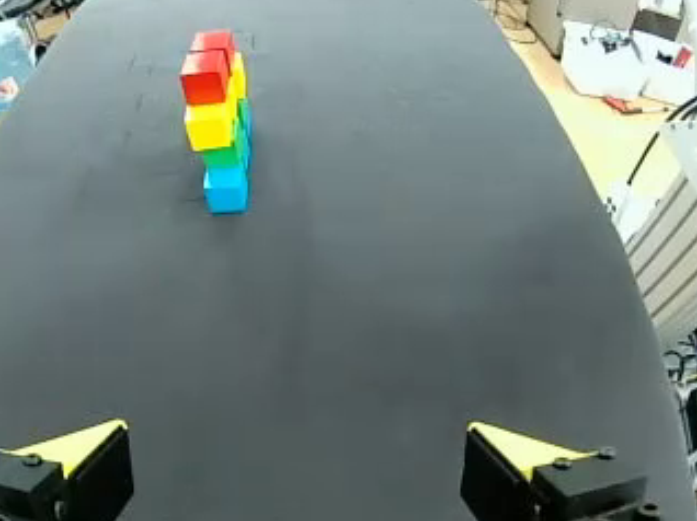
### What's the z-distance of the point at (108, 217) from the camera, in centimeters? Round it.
37 centimeters, roughly.

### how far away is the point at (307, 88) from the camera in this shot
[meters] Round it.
Roughly 0.48 meters from the viewpoint.

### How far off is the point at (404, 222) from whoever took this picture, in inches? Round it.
The point at (404, 222) sits about 15 inches away.

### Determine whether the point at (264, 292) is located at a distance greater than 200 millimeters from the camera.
yes

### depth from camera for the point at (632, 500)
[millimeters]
67 millimeters from the camera.

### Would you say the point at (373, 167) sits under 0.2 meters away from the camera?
no

